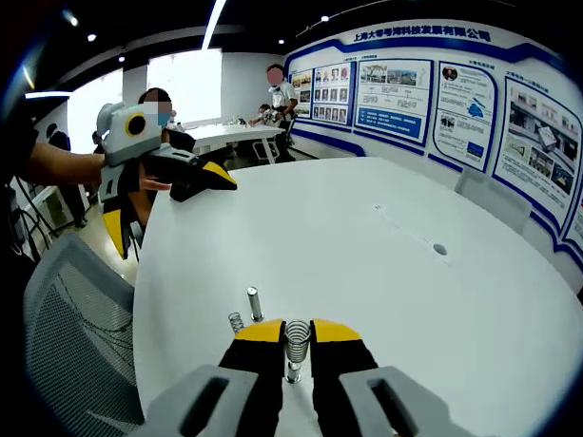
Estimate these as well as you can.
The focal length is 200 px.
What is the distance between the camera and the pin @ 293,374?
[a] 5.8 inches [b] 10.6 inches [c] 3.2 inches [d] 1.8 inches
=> [a]
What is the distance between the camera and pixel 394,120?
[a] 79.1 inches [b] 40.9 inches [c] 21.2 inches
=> [a]
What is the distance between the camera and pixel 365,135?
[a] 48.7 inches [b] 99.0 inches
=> [b]
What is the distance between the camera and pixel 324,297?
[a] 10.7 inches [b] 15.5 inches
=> [a]
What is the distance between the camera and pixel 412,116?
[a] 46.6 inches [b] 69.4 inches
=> [b]
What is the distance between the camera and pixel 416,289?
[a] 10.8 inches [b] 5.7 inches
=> [a]
